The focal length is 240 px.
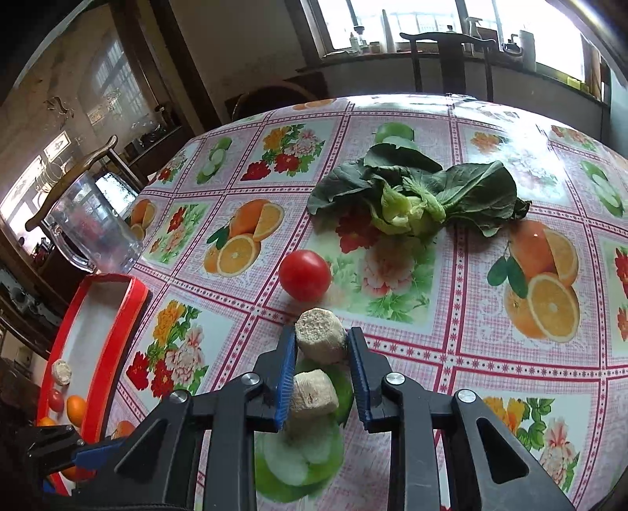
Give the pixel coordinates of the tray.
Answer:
(101, 338)

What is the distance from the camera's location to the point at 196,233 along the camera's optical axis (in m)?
0.245

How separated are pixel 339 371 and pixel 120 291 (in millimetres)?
260

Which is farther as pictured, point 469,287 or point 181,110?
point 181,110

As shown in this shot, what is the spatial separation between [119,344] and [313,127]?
31.2cm

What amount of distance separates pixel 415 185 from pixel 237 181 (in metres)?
0.203

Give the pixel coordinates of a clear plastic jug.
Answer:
(94,228)

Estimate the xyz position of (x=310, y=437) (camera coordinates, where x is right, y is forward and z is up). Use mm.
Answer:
(-5, 103, -86)

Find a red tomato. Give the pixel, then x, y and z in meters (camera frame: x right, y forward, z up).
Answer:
(305, 275), at (-0.008, 0.133, -0.003)

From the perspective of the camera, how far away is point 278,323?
0.150 meters

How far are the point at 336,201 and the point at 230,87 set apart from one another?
68.55 inches

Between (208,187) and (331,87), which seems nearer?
(208,187)

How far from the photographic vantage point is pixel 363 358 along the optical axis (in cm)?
9.2

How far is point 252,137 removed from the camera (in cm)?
28.9

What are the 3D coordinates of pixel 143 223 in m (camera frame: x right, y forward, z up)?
(-0.282, 0.305, 0.074)

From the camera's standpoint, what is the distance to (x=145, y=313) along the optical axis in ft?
0.636

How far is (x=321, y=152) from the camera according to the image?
235 mm

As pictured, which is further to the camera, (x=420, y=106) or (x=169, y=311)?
(x=420, y=106)

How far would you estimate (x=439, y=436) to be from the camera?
86 mm

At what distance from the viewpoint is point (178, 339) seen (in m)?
0.163

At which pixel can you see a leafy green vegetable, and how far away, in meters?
(416, 196), 0.145 meters
